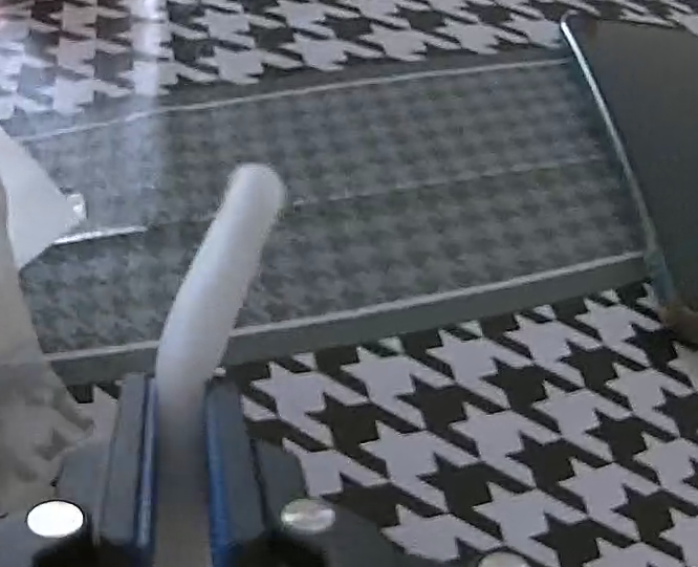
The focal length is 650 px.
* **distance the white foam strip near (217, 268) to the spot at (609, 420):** 10.8 cm.
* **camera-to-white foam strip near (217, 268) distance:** 12.6 cm.
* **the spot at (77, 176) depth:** 19.6 cm.
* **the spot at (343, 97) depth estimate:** 22.4 cm.
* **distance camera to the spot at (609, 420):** 15.7 cm.
